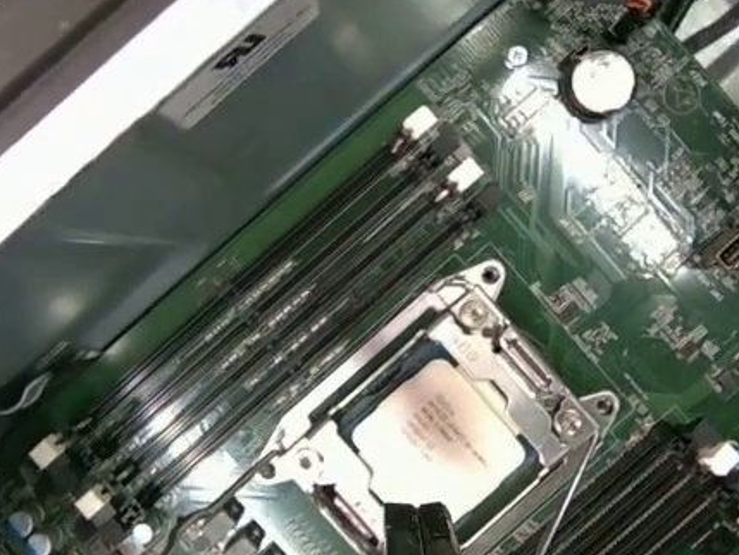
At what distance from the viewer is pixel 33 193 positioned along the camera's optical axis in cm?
6.9

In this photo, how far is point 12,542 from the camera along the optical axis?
22.0 centimetres

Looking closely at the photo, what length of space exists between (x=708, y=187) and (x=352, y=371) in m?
0.129

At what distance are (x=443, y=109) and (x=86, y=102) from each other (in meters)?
0.161

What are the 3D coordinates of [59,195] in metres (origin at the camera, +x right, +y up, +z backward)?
(-0.032, 0.009, -0.071)

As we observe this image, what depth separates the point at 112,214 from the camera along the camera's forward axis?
126 millimetres

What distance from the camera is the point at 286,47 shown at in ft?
0.384

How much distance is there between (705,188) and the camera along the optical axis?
0.216m

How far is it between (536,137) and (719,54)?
0.249ft

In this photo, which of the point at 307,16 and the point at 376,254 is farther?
the point at 376,254

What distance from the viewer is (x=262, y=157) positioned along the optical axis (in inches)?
6.69

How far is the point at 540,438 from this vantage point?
21.1 centimetres

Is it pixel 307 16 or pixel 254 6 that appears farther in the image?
pixel 307 16

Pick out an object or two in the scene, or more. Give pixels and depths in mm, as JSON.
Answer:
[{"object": "cpu cover", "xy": [534, 367], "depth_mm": 211}, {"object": "thin locking lever", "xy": [567, 498], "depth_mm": 216}]

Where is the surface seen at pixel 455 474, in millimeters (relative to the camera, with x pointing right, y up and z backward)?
(26, -61, -210)

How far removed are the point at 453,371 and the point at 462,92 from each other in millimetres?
88

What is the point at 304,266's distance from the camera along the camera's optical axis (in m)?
0.214
